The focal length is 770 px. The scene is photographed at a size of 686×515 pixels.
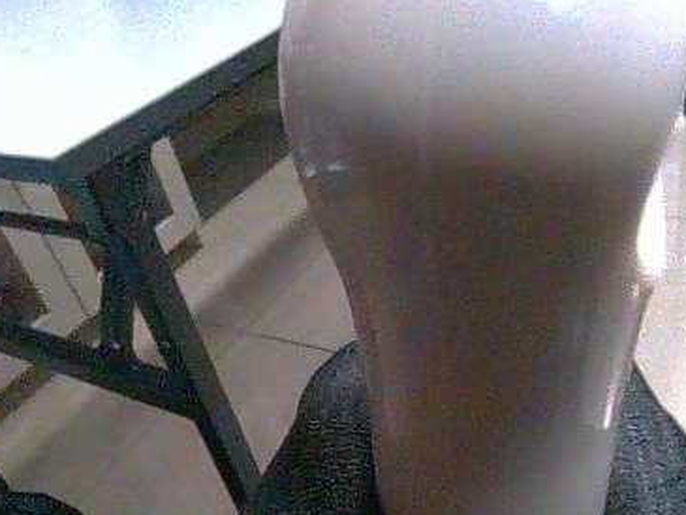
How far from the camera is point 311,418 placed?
0.072m

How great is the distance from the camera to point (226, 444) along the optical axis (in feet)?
1.962

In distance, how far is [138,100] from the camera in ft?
1.409

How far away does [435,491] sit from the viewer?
0.056 metres

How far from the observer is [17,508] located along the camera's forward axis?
932mm

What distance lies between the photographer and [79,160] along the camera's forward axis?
1.313ft

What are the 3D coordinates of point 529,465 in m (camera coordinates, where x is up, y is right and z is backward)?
(-0.015, 0.013, -0.054)

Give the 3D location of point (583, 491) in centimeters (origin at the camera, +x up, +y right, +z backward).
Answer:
(-1.8, 1.8, -5.6)

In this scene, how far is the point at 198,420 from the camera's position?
59.4cm

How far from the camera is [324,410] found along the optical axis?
0.234 feet
